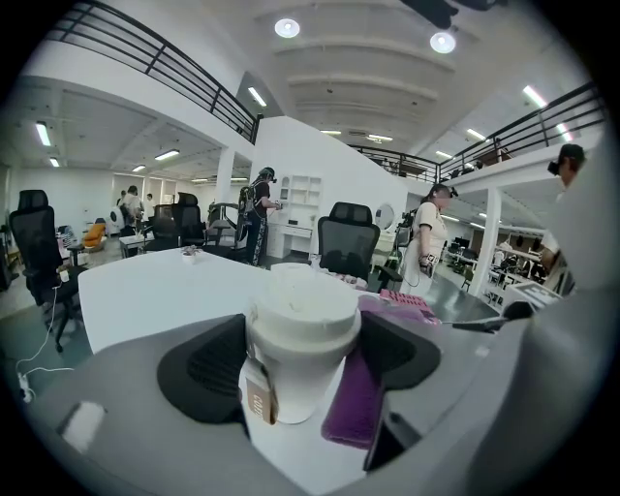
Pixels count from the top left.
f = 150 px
How far back from the lens is the spot at pixel 249,190? Answer in feet. Use a full sentence.
The camera depth at the spot at pixel 249,190 is 7 ft.

Can you tell if the spot at pixel 330,129 is closer to the camera than the spot at pixel 387,161? (Y/N)
N.

Find the depth of the spot at pixel 380,208. Answer in feet. Use a full sentence.
In camera coordinates, the spot at pixel 380,208 has a depth of 10 ft.

Give an estimate of the distance between the spot at pixel 314,224 and the spot at pixel 387,161. Answer in feet. Reply in plain English.
Straight-line distance, the spot at pixel 314,224 to the spot at pixel 387,161: 12 ft.

